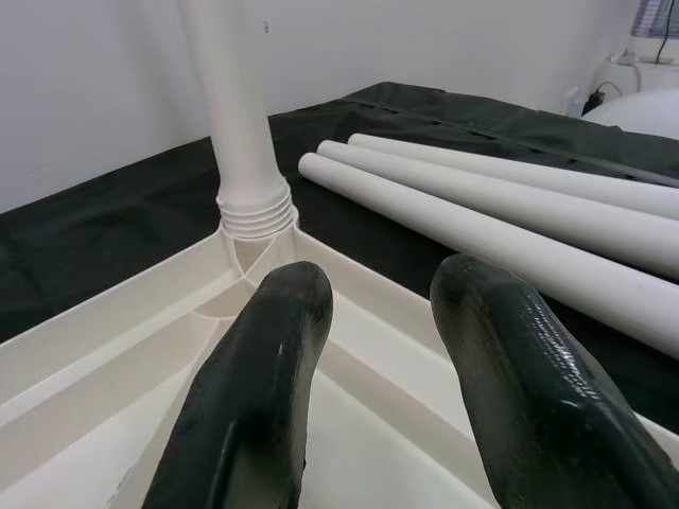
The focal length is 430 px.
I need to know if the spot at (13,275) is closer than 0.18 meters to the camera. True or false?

False.

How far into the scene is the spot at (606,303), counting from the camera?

Close to 0.243 meters.

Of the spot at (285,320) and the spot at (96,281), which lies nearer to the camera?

Looks like the spot at (285,320).

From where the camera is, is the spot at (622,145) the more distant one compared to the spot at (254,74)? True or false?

True.

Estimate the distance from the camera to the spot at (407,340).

That's 0.225 meters.

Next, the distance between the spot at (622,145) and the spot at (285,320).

0.474 meters or so.

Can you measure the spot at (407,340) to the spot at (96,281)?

I get 0.209 meters.

